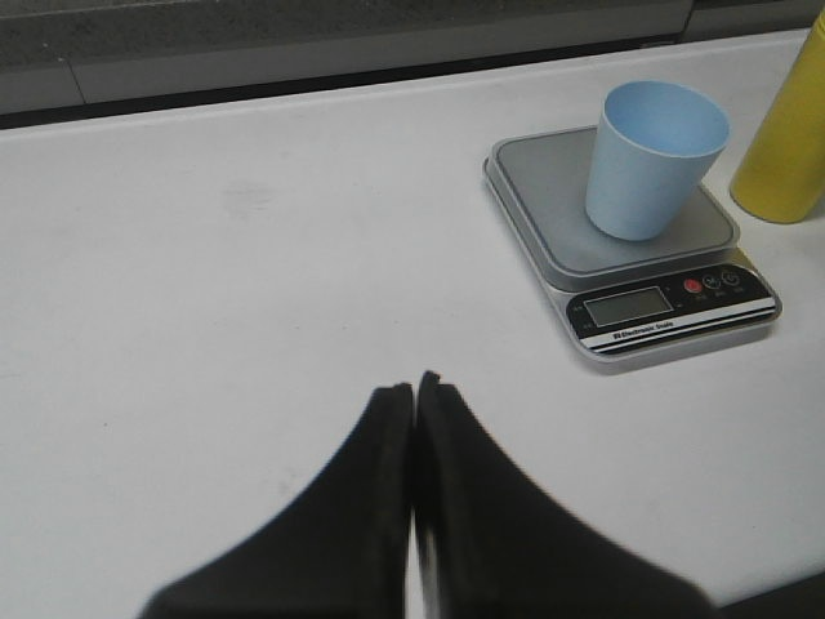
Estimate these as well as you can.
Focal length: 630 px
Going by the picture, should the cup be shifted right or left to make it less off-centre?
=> left
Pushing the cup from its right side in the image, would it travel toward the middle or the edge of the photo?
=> the middle
